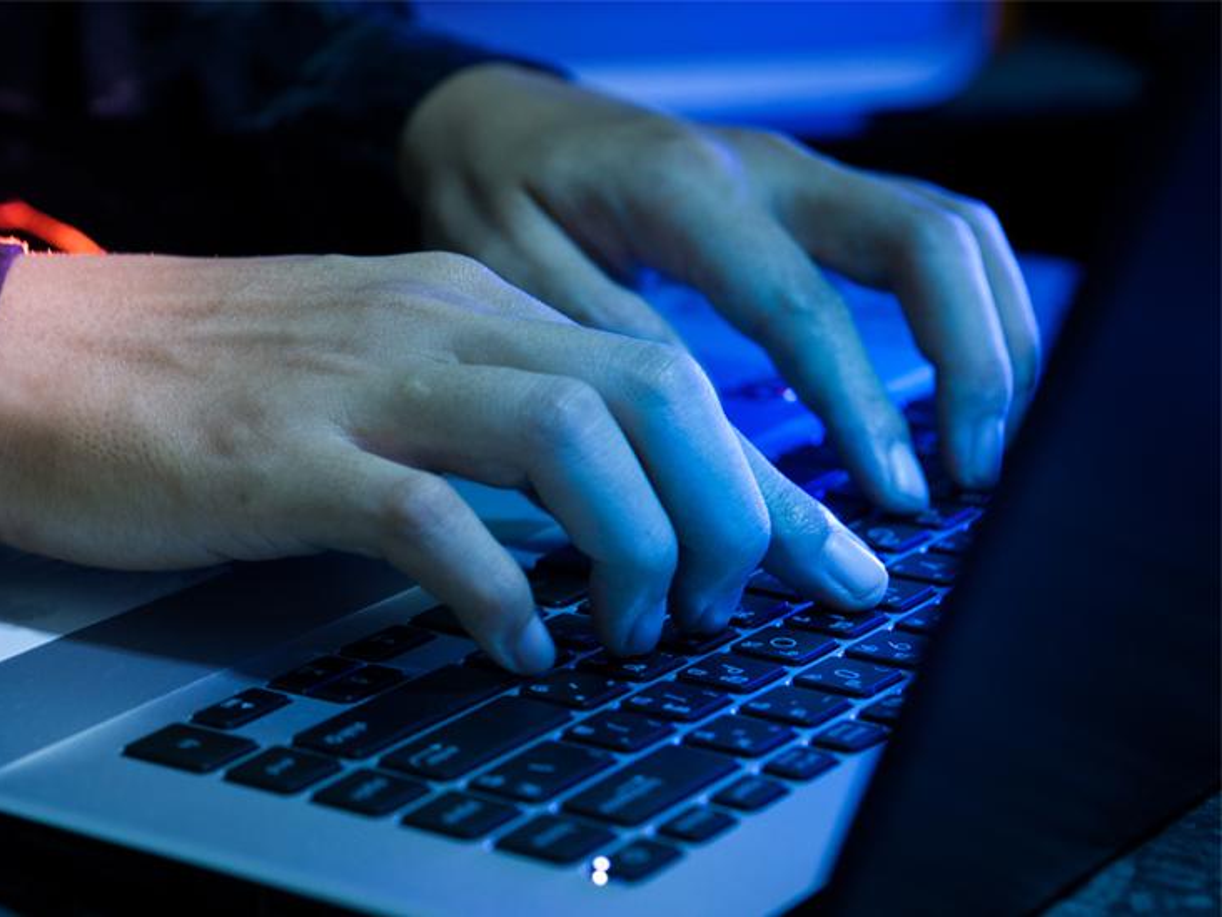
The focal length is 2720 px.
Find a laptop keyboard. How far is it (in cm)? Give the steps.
Position in the image: (605, 712)
Opposite edges: (124, 752), (939, 618)
Span in the image = sqrt((939 - 124)^2 + (752 - 618)^2) = 826 px
Real span ≈ 17.0 cm
Depth = focal length * real span / span in the image = 2720 * 17.0 / 826 = 56.0 cm
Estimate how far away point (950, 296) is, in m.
0.749
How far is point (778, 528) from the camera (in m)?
0.611
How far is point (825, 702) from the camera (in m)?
0.564
